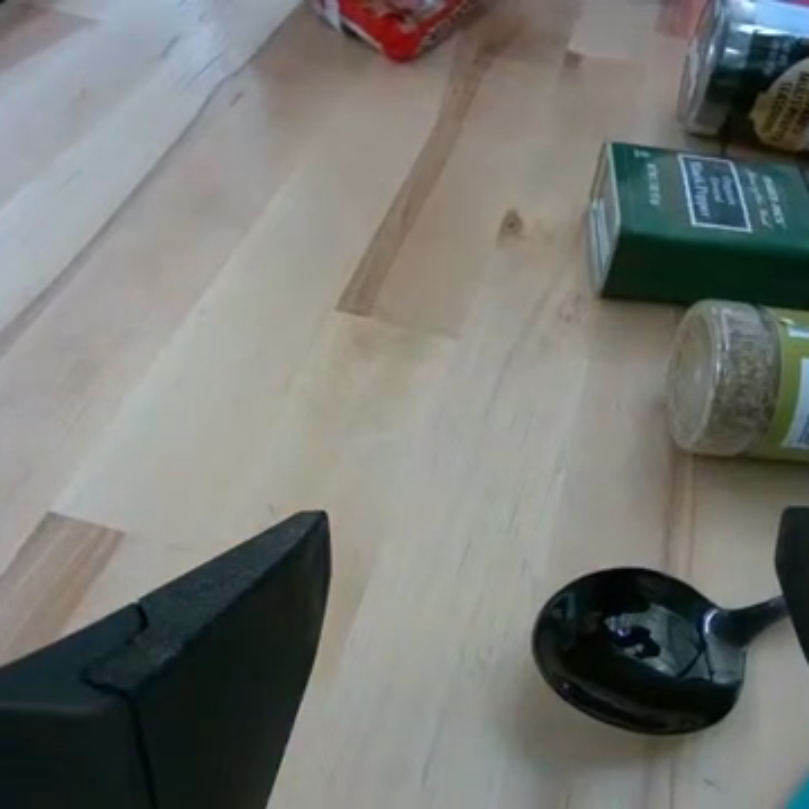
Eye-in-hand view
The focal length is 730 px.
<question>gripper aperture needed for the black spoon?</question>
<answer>38 mm</answer>
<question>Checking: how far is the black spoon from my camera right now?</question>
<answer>157 mm</answer>
